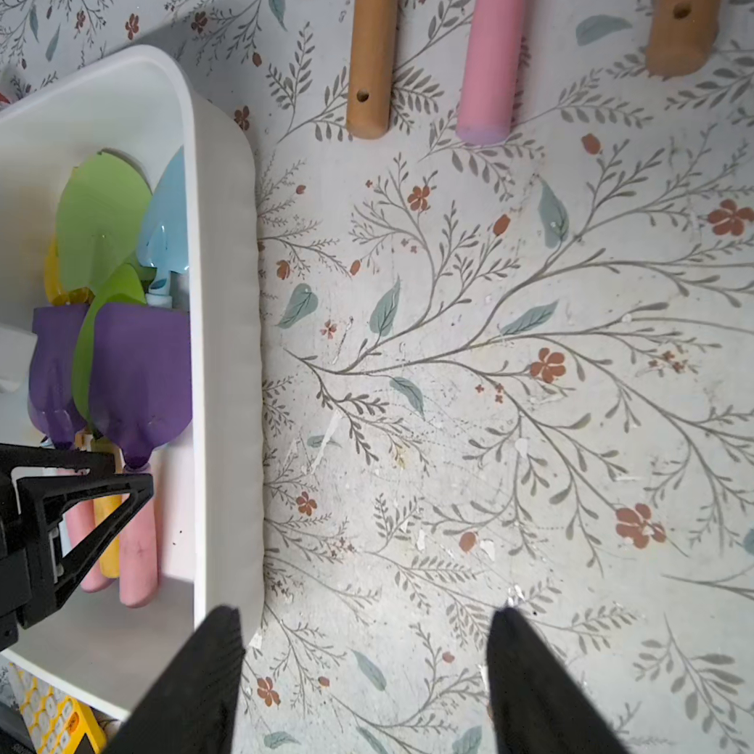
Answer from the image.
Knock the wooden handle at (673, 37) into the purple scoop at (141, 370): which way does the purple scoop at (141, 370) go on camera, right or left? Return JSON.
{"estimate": "left"}

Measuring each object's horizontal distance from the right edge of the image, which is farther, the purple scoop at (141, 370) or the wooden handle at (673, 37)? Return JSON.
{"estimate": "the purple scoop"}

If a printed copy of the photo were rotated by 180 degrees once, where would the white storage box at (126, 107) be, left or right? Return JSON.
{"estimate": "right"}

